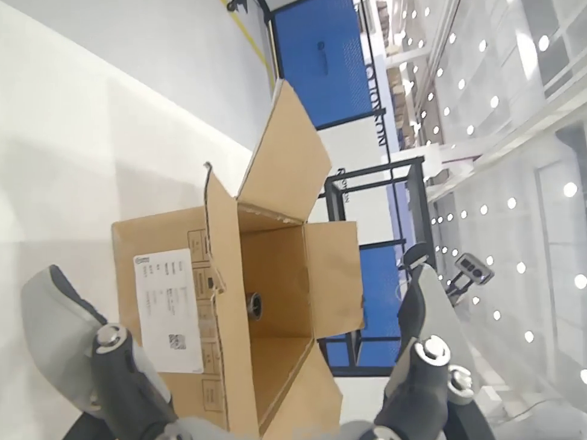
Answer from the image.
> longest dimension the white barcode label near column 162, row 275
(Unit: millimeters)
128 mm
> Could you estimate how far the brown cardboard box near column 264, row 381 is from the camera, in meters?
0.378 m
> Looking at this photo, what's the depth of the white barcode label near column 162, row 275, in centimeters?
30.5 cm
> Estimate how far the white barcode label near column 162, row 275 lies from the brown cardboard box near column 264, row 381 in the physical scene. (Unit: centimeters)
19.3 cm
